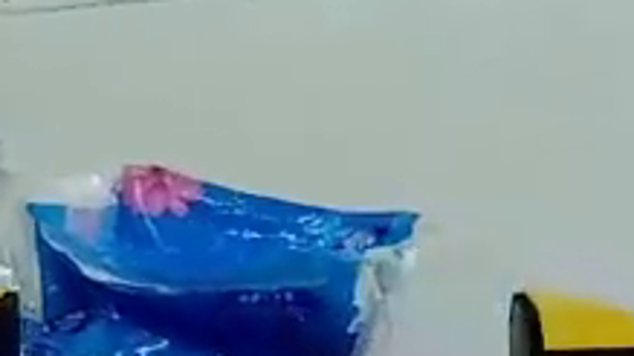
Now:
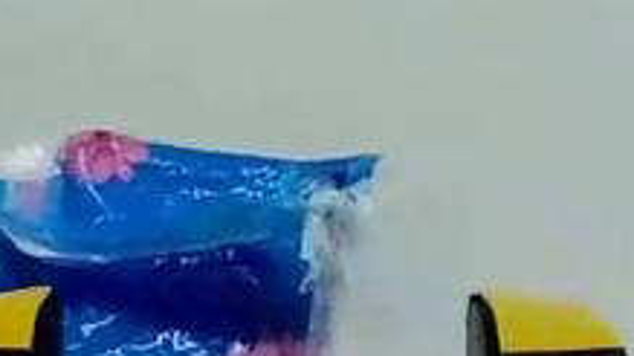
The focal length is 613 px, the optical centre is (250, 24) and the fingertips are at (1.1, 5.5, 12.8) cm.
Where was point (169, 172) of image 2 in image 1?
[221, 211]
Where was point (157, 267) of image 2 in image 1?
[219, 302]
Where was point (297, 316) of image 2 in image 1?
[338, 351]
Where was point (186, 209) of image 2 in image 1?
[239, 250]
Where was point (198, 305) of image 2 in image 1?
[249, 337]
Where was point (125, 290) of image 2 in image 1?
[185, 320]
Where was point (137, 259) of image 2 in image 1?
[200, 293]
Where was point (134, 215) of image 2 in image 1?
[188, 250]
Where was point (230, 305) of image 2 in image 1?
[279, 338]
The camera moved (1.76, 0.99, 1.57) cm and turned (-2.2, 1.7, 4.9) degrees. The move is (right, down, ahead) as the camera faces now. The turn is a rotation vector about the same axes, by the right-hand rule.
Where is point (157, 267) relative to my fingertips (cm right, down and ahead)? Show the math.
Same point in image 1: (219, 302)
Lens distortion: too large to triangulate
Estimated depth ≈ 15.1 cm
Right of the camera ≈ -2.5 cm
Down from the camera ≈ 6.4 cm
From the fingertips = (right, down, depth) − fingertips = (-2.5, 6.4, 15.1) − (1.1, 5.5, 12.8) = (-3.6, 0.9, 2.3) cm
Would the fingertips close on that exact spot? no
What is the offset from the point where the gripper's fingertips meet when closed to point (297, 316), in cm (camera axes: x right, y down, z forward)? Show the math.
Same point in image 1: (338, 351)
Lens distortion: too large to triangulate
Estimated depth ≈ 14.4 cm
Right of the camera ≈ 1.2 cm
Down from the camera ≈ 7.5 cm
From the fingertips = (right, down, depth) − fingertips = (1.2, 7.5, 14.4) − (1.1, 5.5, 12.8) = (0.1, 2.0, 1.6) cm
Would the fingertips close on that exact spot? no
